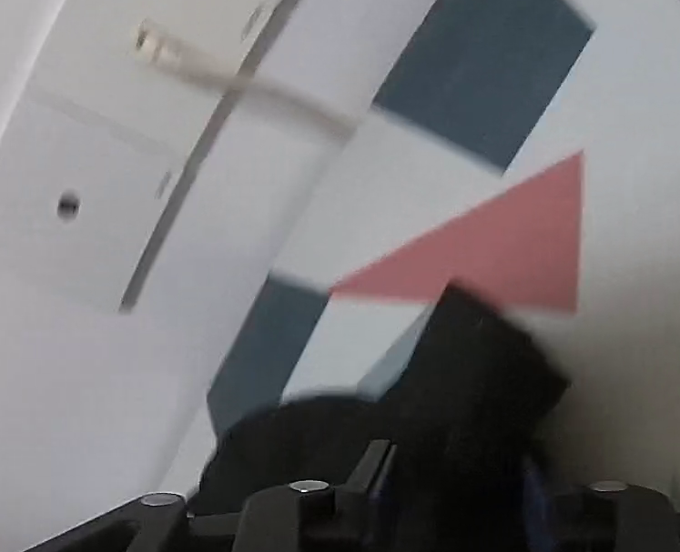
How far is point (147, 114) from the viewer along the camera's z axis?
0.307 metres

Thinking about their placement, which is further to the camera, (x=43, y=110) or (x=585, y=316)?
(x=43, y=110)

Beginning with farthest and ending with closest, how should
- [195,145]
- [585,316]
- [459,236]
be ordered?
[195,145]
[459,236]
[585,316]

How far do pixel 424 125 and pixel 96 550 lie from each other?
9.42 inches

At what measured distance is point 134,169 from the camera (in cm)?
31.7

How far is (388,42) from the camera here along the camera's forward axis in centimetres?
32.9

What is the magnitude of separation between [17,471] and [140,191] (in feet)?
0.635

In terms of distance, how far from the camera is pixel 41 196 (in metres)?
0.309

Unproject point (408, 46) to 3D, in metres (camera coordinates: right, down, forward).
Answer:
(0.031, -0.114, 0.328)

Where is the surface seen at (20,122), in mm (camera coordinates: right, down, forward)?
(-150, -71, 291)

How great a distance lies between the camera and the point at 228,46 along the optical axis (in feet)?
0.995

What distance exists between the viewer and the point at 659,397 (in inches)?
6.12

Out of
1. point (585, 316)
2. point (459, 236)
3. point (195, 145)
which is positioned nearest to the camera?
point (585, 316)

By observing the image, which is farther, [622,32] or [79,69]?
[79,69]

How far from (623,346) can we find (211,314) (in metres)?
0.246

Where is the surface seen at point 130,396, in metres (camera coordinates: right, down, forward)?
(-0.121, 0.067, 0.378)

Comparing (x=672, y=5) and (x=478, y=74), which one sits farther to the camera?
(x=478, y=74)

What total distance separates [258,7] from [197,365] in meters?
0.195

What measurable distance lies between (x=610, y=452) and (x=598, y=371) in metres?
0.023

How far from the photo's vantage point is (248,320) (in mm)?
368

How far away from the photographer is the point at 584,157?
0.204 m

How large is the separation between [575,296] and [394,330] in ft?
0.273

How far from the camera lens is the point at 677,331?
157 mm
